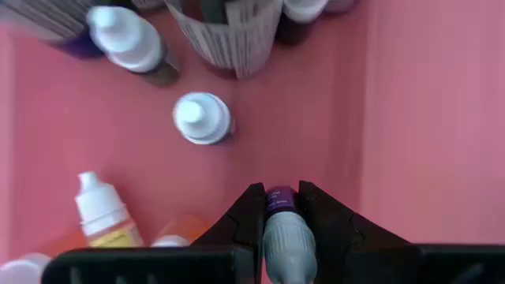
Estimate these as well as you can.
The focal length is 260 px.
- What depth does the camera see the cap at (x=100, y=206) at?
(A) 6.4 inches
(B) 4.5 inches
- B
